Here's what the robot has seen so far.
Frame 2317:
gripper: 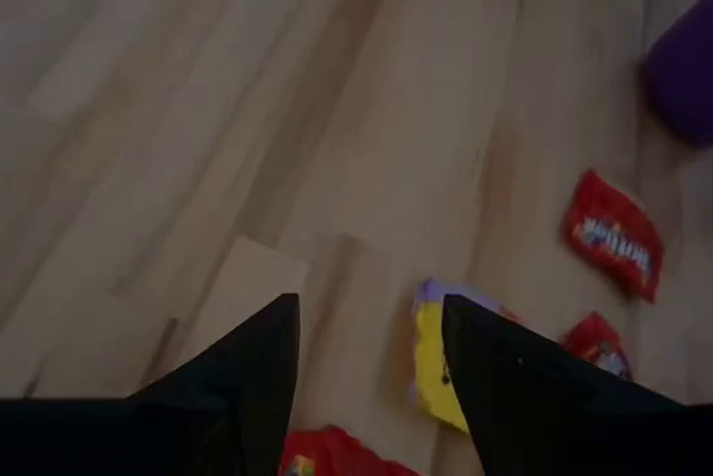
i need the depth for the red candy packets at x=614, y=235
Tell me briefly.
Around 29.9 cm.

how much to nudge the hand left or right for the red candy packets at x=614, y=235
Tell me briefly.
Roughly 18.5 cm right.

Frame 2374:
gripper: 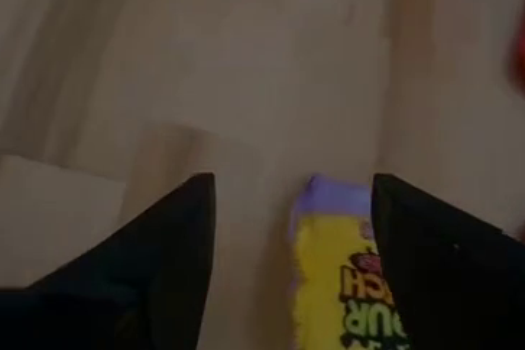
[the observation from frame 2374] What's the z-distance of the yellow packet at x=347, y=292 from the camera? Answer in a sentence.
That's 15.4 cm.

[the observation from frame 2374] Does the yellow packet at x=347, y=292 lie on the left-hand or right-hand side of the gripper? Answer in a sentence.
The answer is right.

